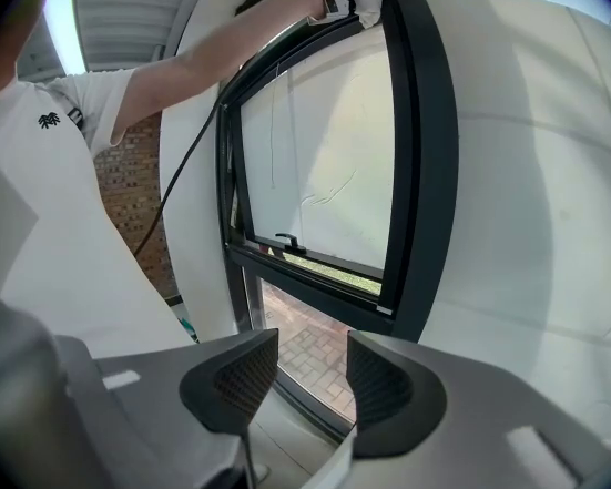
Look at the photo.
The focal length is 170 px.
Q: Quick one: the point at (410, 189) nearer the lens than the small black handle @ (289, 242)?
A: yes
